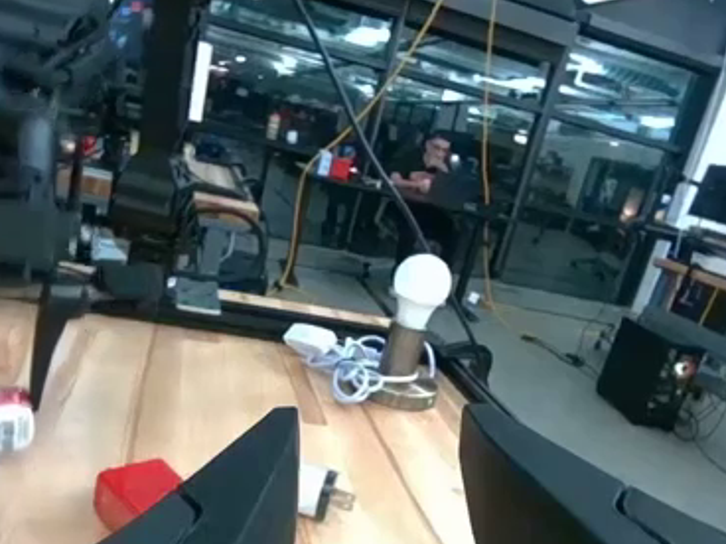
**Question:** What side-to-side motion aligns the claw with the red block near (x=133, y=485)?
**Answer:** 5.2 inches to the left.

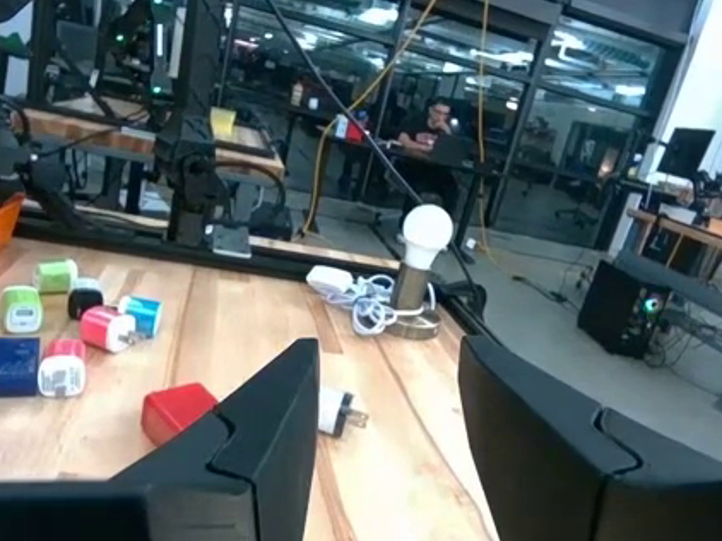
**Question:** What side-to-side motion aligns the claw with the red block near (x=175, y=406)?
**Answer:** 5.2 inches to the left.

